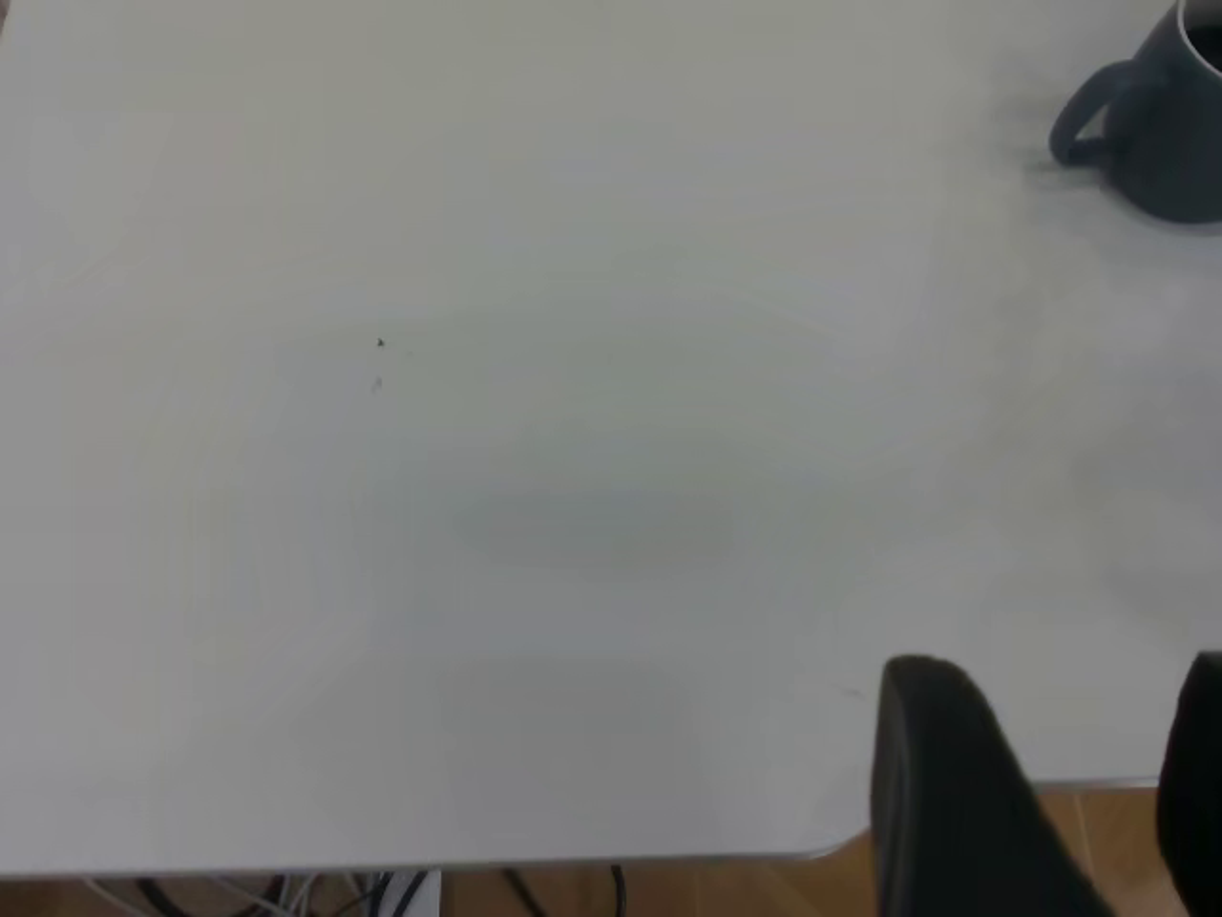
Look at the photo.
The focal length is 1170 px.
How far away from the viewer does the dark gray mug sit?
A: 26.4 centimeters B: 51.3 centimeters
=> B
